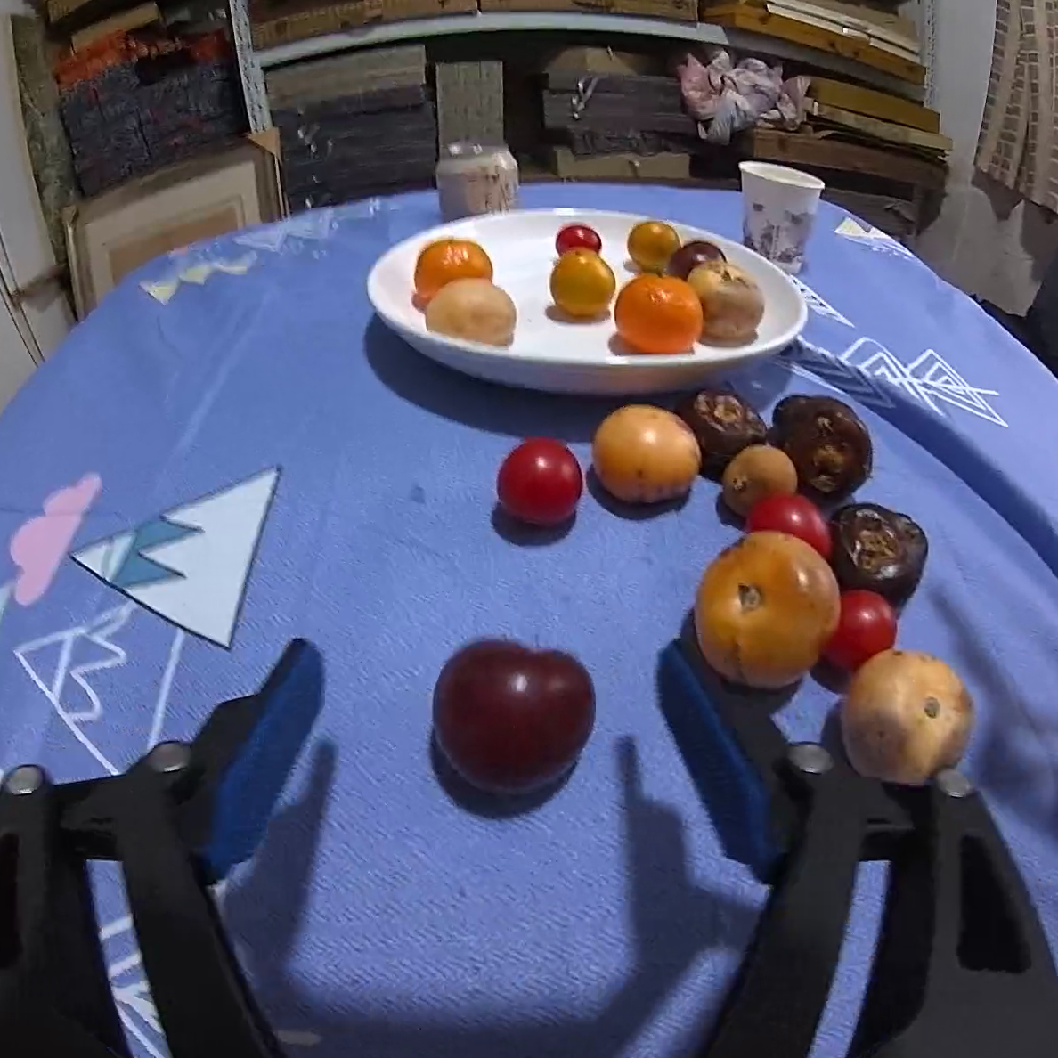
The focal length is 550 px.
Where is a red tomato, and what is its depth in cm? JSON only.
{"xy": [539, 482], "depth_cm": 18.3}
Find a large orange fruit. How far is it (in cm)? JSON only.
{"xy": [766, 610], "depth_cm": 13.1}
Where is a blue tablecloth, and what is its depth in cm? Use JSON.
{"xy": [363, 419], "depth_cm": 25.5}
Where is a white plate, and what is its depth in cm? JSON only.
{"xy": [780, 339], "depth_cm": 21.9}
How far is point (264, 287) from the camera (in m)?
0.403
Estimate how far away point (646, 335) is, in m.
0.249
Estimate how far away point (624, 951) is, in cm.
9.8
